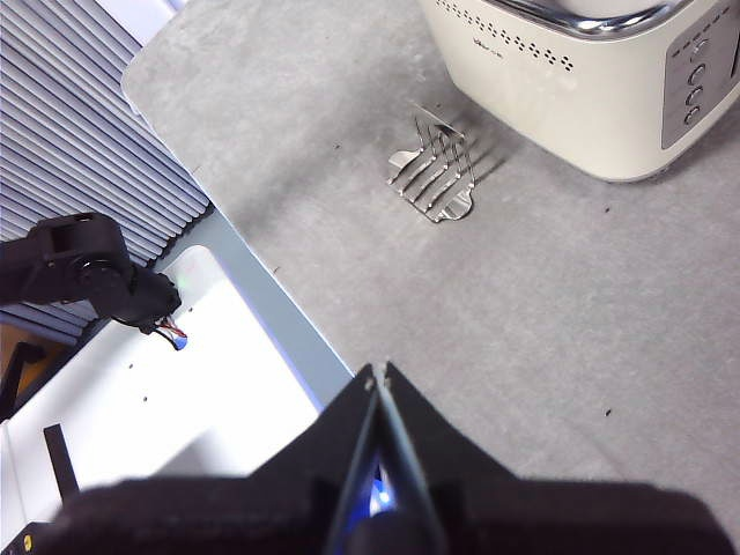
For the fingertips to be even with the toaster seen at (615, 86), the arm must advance 241 millimeters.
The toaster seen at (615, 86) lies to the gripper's right.
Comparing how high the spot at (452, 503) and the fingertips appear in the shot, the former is lower.
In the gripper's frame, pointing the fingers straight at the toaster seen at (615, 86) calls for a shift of 146 millimeters right and 64 millimeters up.
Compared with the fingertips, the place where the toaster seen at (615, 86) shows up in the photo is higher.
